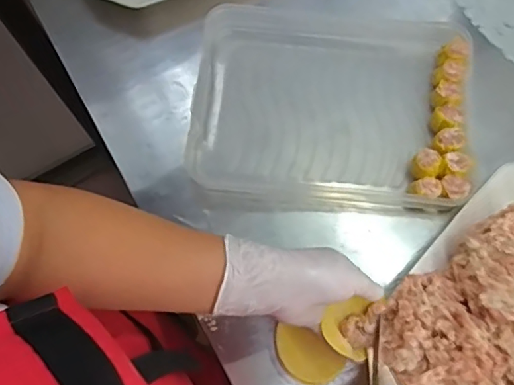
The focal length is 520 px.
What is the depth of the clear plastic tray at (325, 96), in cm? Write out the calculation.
Opposite edges: (191, 108), (429, 108)
Real size ≈ 26.8 cm
Apparent size = 429 − 191 = 238 px
Distance = focal length × real size ÷ apparent size = 520 × 26.8 ÷ 238 = 58.6 cm
